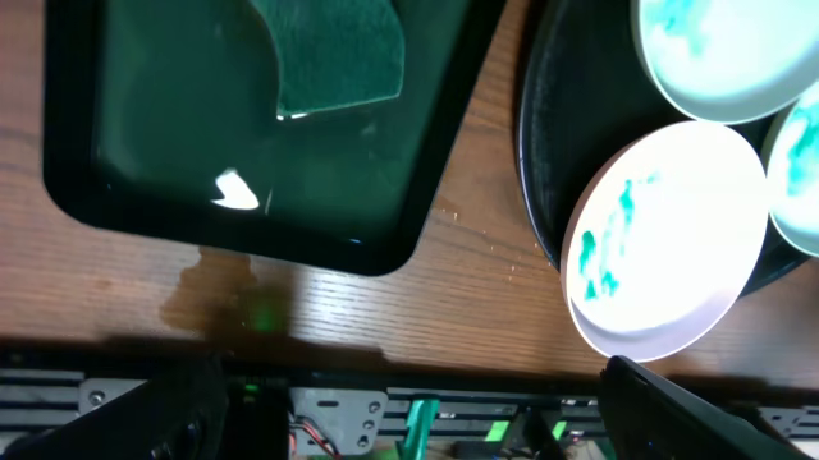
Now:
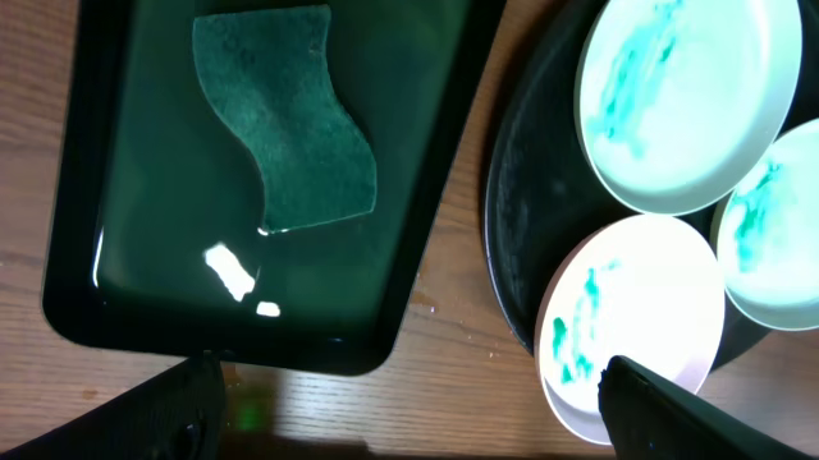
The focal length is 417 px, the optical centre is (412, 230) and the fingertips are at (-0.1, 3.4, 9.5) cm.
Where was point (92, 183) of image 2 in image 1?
[85, 47]
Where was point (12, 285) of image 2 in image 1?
[11, 164]
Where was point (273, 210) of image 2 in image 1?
[289, 88]
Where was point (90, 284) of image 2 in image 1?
[92, 163]
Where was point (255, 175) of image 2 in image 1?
[268, 47]
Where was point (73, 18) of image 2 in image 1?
out of view
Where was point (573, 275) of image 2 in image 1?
[609, 186]
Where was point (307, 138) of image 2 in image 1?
[328, 1]
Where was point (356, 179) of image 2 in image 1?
[382, 56]
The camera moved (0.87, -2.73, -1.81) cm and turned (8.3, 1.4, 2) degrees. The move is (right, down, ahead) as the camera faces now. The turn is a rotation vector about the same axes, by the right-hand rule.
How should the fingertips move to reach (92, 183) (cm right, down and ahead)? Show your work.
Same point in image 1: (85, 47)
Lens distortion: small
Without the rotation = (85, 47) rotated by (-8.3, -1.4, -2) degrees = (80, 124)
Disparity in y = 124 − 183 = -59 px
Pixels from centre = 124 − 230 = -106 px
Depth = (focal length × move down − pixels from centre × move ahead) ÷ disparity = (417 × (-2.73) − (-106) × (-1.81)) ÷ (-59) = (-1138.41 − 191.86) ÷ (-59) = -1330.27 ÷ (-59) = 22.5 cm
Right of the camera ≈ -17.5 cm
Down from the camera ≈ -2.6 cm
Offset = (right, down, depth) − fingertips = (-17.5, -2.6, 22.5) − (-0.1, 3.4, 9.5) = (-17.4, -6.0, 13.0) cm
Between the fingers? no
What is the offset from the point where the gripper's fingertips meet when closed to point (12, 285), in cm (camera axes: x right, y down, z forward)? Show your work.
Same point in image 1: (11, 164)
Lens distortion: small
Without the rotation = (11, 164) rotated by (-8.3, -1.4, -2) degrees = (-6, 238)
Disparity in y = 238 − 285 = -47 px
Pixels from centre = 238 − 230 = 8 px
Depth = (focal length × move down − pixels from centre × move ahead) ÷ disparity = (417 × (-2.73) − 8 × (-1.81)) ÷ (-47) = (-1138.41 − (-14.48)) ÷ (-47) = -1123.93 ÷ (-47) = 23.9 cm
Right of the camera ≈ -23.3 cm
Down from the camera ≈ 3.2 cm
Offset = (right, down, depth) − fingertips = (-23.3, 3.2, 23.9) − (-0.1, 3.4, 9.5) = (-23.2, -0.2, 14.4) cm
Between the fingers? no
